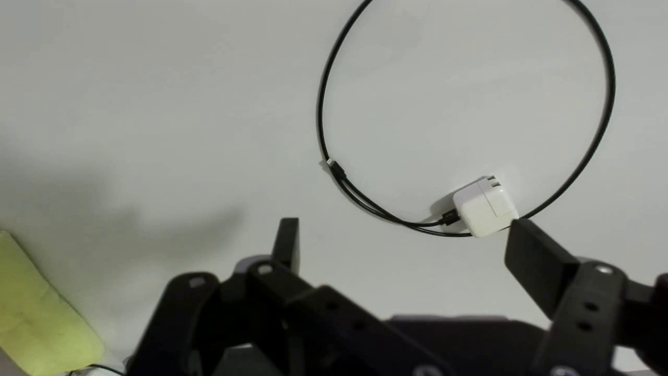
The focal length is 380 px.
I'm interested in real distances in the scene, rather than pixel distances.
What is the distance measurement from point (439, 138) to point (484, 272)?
17.6cm

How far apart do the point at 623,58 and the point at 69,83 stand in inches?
18.89

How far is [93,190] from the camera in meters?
0.40

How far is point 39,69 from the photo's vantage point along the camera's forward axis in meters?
0.34

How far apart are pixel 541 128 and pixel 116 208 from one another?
43.5 cm

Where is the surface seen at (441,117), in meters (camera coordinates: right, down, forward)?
(0.095, -0.065, 0.345)

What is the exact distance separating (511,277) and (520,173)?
135 millimetres

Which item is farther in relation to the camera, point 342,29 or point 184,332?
point 342,29

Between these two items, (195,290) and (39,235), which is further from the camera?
(39,235)

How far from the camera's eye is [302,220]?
1.344 feet

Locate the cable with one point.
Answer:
[320,104]

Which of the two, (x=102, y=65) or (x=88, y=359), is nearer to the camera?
(x=102, y=65)

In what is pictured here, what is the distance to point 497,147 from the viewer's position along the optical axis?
0.36m

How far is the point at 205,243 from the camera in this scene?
1.416 ft

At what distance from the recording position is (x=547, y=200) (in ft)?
1.26

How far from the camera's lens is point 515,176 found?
0.37 metres

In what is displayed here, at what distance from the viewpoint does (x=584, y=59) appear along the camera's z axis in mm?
319

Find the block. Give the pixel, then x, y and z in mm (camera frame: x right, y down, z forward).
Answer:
(485, 208), at (138, 17, 355)

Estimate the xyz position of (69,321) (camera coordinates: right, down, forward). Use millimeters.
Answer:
(-338, 168, 486)
